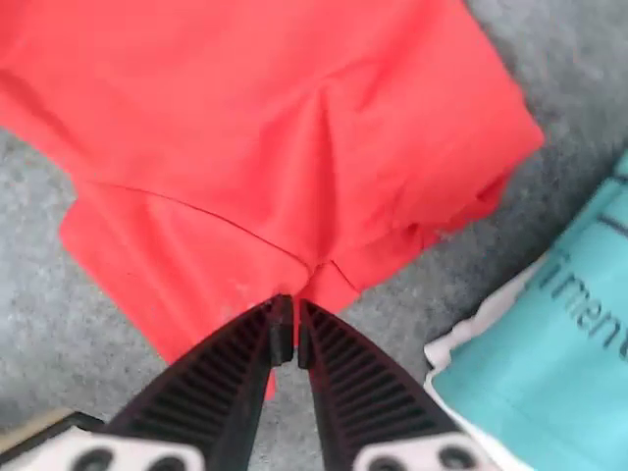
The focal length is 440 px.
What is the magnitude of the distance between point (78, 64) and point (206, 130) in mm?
55

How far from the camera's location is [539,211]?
0.702ft

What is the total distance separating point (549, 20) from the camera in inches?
7.40

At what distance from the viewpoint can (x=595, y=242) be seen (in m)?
0.17

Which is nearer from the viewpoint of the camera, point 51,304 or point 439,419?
point 439,419

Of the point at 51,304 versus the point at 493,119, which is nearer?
the point at 493,119

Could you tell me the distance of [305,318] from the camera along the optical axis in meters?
0.12

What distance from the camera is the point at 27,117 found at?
183 millimetres

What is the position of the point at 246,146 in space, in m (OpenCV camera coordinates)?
(-0.033, -0.039, 0.191)

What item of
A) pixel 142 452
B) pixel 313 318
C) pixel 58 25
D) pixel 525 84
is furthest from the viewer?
pixel 525 84

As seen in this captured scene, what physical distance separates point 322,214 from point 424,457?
132 mm

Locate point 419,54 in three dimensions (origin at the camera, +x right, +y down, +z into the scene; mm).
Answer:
(39, -74, 180)

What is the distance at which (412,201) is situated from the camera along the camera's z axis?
194mm

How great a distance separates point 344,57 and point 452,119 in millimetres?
51

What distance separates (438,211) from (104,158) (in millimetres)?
145

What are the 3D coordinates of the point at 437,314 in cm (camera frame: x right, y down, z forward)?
(5.8, 4.0, 22.7)

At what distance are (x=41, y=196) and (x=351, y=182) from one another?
135 millimetres

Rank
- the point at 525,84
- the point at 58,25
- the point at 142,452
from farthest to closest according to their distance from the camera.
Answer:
the point at 525,84, the point at 58,25, the point at 142,452

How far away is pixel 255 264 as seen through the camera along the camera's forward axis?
20.2cm

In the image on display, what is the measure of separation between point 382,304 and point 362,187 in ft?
0.21

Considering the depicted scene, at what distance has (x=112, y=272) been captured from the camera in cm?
20.5

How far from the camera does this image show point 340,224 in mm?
199
